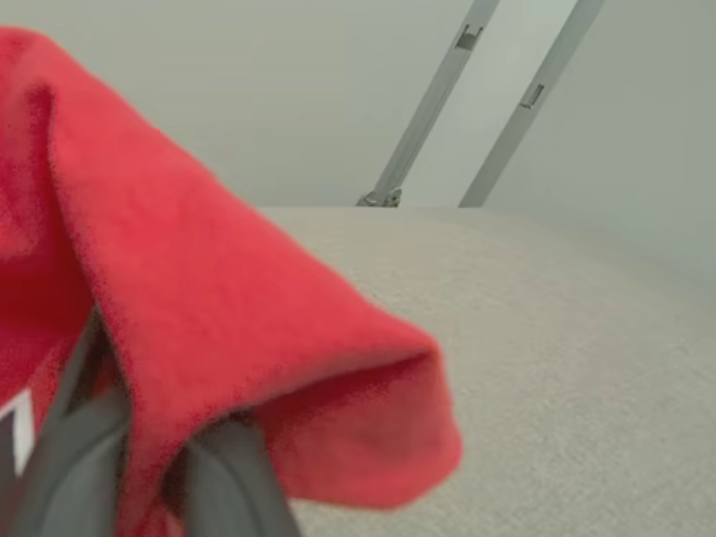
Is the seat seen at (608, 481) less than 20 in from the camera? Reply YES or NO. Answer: YES.
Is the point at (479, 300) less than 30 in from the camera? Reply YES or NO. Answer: YES.
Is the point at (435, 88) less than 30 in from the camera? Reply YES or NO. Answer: NO.
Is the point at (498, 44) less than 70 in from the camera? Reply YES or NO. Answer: YES.
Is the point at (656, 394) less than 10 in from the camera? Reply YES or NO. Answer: NO.
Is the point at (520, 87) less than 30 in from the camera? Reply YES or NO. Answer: NO.
